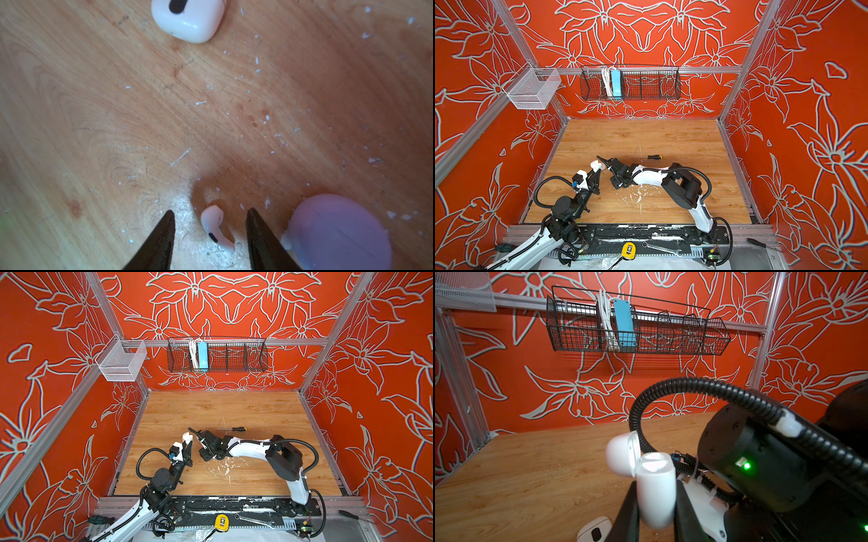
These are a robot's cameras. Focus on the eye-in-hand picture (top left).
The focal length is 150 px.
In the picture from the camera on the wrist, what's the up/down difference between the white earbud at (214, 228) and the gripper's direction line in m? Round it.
That's 0.02 meters down, gripper frame.
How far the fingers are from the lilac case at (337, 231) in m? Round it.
About 0.07 meters straight-line.
